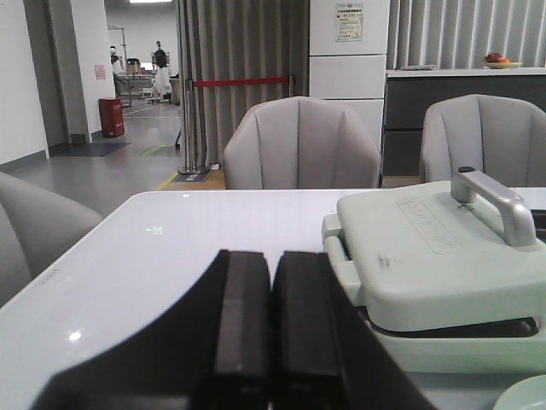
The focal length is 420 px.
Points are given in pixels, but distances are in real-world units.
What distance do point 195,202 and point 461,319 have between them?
2.063ft

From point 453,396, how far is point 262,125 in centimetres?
106.9

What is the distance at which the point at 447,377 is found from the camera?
1.202 ft

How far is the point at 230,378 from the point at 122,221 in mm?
761

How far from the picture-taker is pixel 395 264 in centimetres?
37.2

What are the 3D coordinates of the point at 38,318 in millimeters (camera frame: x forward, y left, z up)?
(484, 270, -151)

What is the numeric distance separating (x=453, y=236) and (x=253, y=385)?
14.72 inches

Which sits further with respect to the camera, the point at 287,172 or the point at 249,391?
the point at 287,172

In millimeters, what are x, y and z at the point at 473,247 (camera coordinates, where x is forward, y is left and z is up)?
(375, -178, -54)

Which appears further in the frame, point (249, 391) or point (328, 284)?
point (328, 284)

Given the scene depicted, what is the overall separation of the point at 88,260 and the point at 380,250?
443 mm

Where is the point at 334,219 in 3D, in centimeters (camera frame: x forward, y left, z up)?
(51.4, -7.5, -4.2)

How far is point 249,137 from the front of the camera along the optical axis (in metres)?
1.316

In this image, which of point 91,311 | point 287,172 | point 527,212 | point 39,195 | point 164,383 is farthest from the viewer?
point 287,172

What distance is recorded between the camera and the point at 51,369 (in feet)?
1.320

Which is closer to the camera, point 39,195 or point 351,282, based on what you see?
point 351,282

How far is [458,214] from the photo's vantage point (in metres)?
0.440

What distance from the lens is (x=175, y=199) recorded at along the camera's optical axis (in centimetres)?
90.1

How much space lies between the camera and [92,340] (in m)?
0.445

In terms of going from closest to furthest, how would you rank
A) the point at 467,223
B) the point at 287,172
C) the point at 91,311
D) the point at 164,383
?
the point at 164,383 → the point at 467,223 → the point at 91,311 → the point at 287,172

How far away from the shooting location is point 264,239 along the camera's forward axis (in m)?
0.688

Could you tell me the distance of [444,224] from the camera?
1.397 ft

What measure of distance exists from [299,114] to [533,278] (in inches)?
43.01
